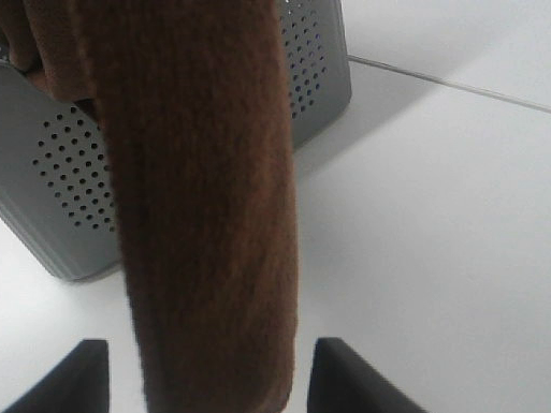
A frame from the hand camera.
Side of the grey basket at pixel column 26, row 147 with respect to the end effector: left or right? left
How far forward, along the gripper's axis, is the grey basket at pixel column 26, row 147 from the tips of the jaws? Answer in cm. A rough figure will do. around 26 centimetres
